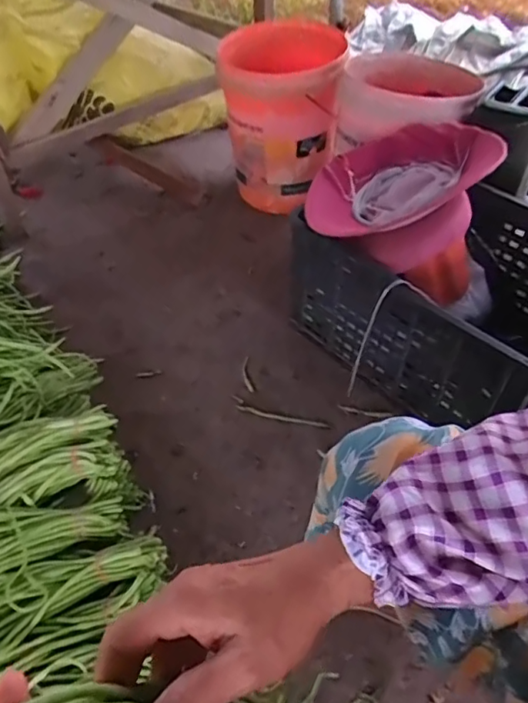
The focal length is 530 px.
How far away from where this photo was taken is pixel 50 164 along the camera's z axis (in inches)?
62.01

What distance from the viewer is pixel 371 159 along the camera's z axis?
1004mm

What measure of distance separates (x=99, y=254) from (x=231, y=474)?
0.695 metres

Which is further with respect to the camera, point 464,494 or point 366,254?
point 366,254

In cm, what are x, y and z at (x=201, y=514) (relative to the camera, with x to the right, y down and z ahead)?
(-9.9, 25.8, 84.3)

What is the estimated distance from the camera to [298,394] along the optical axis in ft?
3.320

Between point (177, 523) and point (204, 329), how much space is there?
439 millimetres

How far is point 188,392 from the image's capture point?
101.3 cm

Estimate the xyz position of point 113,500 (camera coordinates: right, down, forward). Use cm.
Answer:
(-21.3, 21.1, 75.7)

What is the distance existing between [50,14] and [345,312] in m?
0.930

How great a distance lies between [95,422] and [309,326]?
47.5cm

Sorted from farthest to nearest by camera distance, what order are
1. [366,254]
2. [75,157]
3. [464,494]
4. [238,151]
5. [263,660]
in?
1. [75,157]
2. [238,151]
3. [366,254]
4. [464,494]
5. [263,660]

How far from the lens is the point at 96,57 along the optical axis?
4.268ft

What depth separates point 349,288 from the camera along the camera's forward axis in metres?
0.928

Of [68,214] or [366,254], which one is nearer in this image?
[366,254]

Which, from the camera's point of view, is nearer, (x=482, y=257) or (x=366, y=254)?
(x=366, y=254)

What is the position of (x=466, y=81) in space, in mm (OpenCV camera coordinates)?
(547, -729, 1438)

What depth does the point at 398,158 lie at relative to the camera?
41.19 inches

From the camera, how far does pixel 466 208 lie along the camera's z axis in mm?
907

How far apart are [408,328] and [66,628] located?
646mm

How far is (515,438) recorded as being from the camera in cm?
32.5

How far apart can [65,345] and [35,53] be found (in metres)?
0.728

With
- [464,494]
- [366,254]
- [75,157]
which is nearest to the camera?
[464,494]
